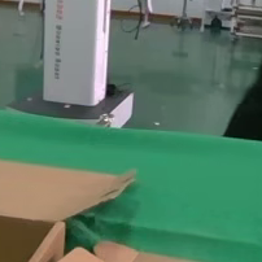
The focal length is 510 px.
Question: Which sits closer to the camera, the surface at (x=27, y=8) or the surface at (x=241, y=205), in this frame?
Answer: the surface at (x=241, y=205)

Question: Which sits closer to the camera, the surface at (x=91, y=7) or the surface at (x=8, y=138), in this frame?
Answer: the surface at (x=8, y=138)

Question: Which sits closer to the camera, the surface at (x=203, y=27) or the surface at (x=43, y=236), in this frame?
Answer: the surface at (x=43, y=236)

